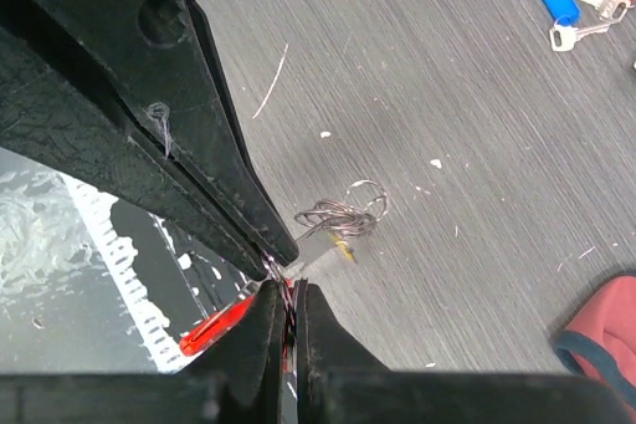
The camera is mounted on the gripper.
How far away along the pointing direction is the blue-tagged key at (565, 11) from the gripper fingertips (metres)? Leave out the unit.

0.347

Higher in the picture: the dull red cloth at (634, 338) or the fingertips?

the fingertips

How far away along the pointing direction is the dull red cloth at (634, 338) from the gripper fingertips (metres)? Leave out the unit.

0.110

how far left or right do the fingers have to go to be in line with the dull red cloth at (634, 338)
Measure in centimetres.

28.6 right

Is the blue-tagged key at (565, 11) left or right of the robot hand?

right

